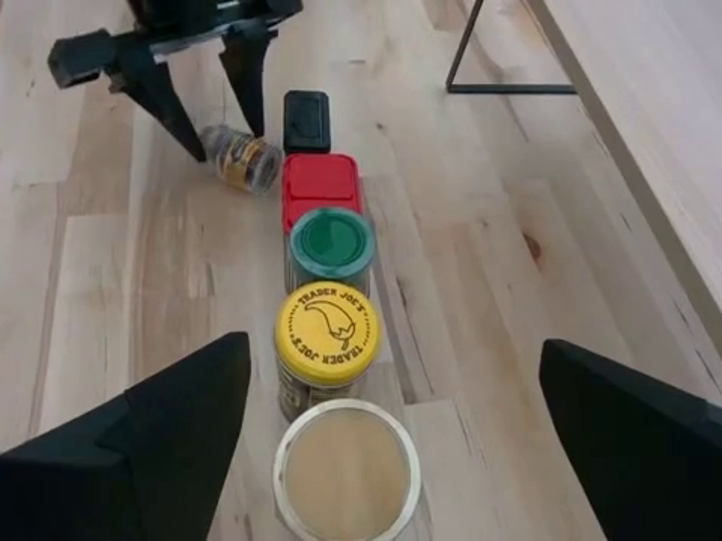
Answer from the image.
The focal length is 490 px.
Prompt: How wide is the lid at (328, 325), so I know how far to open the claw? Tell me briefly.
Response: Around 0.046 meters, I'd say.

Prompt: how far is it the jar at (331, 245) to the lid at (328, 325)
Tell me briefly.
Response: 0.047 meters

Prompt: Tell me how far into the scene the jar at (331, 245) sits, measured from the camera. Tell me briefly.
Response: 0.249 meters or so.

